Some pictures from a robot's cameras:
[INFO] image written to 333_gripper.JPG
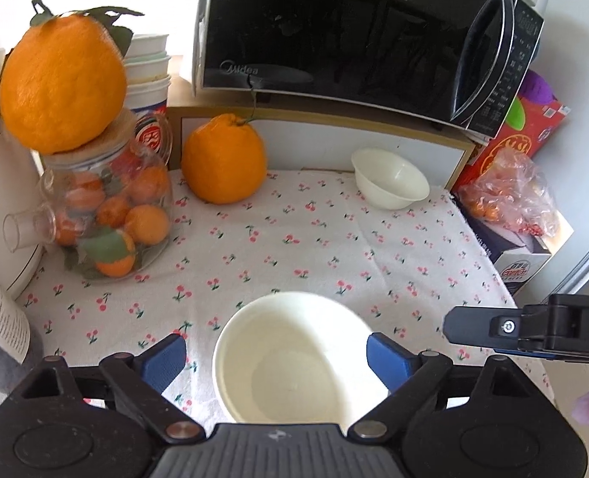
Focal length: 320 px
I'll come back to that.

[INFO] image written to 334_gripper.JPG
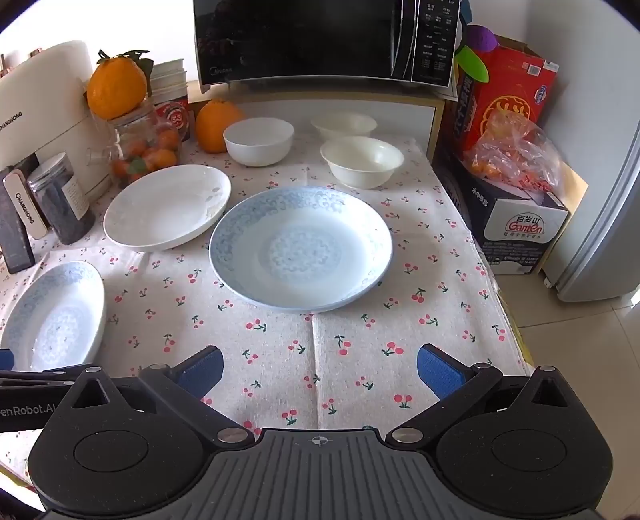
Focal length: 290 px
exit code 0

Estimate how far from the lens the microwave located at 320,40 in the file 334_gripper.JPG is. ~384 mm
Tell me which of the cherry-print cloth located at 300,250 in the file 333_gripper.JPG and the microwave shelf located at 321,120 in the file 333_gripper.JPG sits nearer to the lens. The cherry-print cloth
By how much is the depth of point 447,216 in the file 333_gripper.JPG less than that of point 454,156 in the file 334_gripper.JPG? 243 mm
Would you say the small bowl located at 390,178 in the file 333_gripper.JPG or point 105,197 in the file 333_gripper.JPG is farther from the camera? The small bowl located at 390,178 in the file 333_gripper.JPG
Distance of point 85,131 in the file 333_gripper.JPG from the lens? ~165 mm
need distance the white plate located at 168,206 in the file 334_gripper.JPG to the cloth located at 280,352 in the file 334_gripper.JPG ~271 mm
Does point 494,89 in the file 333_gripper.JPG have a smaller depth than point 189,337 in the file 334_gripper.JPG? No
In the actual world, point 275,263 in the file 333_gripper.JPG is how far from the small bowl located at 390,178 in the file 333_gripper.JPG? ~239 mm
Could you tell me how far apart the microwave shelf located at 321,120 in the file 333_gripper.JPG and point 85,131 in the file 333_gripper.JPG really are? ~316 mm
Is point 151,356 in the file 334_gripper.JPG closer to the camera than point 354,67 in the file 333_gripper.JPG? Yes
